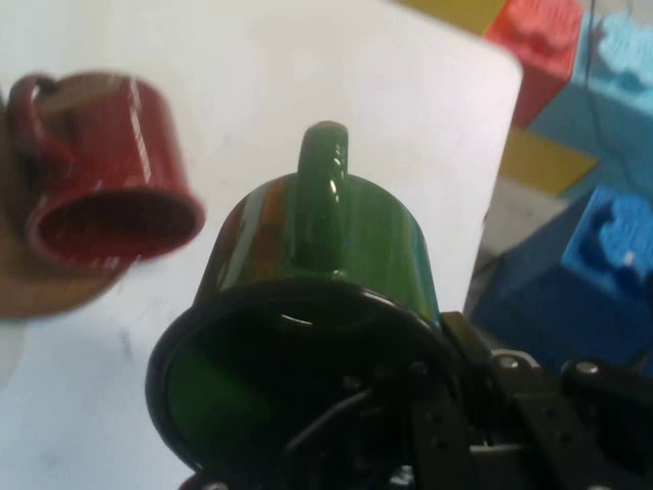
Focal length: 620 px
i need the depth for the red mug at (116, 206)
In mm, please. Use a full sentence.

Relative to the camera, the red mug at (116, 206) sits at a depth of 409 mm.

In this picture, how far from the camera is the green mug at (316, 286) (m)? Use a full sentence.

The estimated depth of the green mug at (316, 286) from the camera is 0.133 m.

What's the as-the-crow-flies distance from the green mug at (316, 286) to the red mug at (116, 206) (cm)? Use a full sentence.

A string stretched from the green mug at (316, 286) to the red mug at (116, 206) would measure 31.0 cm.

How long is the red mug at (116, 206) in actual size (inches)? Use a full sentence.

The real-world length of the red mug at (116, 206) comes to approximately 5.2 in.

